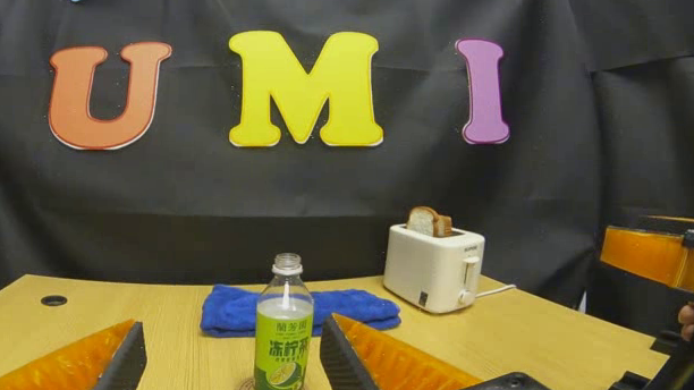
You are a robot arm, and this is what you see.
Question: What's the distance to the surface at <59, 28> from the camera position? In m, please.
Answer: Approx. 0.573 m

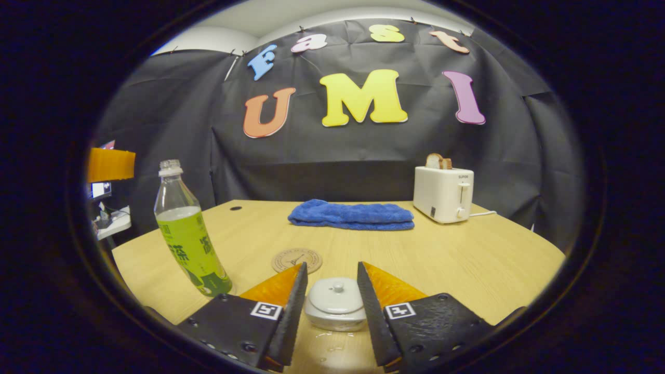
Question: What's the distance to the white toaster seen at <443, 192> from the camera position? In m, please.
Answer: Approx. 0.362 m

